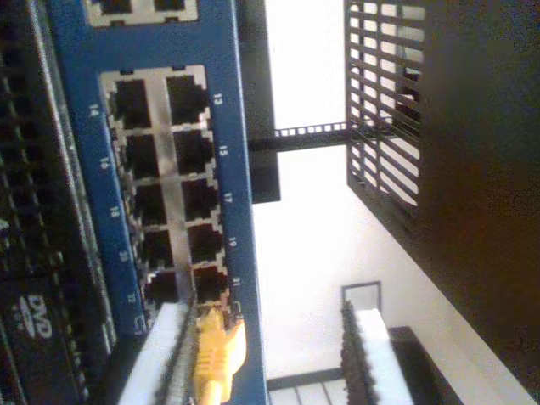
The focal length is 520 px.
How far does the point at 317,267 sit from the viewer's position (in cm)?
401.7

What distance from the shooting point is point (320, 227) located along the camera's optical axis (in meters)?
3.855

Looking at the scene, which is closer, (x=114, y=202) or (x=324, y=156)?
(x=114, y=202)

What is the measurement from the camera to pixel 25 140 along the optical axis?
0.120 m

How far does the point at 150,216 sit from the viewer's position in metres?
0.146

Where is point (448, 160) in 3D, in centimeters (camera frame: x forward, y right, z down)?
(34.8, 12.0, -2.8)

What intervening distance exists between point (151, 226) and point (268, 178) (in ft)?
10.521

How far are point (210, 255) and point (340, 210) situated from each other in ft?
12.146

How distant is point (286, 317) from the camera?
4.212 metres

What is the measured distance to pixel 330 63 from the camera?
2.325 m

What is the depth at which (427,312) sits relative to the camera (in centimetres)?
454.0

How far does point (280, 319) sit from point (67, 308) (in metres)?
4.179

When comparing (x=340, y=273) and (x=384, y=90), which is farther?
(x=340, y=273)

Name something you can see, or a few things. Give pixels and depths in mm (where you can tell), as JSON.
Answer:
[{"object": "cable", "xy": [216, 351]}, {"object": "port block", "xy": [163, 187], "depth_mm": 141}]

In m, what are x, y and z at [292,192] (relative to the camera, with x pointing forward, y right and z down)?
(3.683, 0.161, -0.073)

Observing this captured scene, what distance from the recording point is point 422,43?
36.8 centimetres

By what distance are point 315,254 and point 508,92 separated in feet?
12.192

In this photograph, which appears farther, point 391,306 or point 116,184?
point 391,306
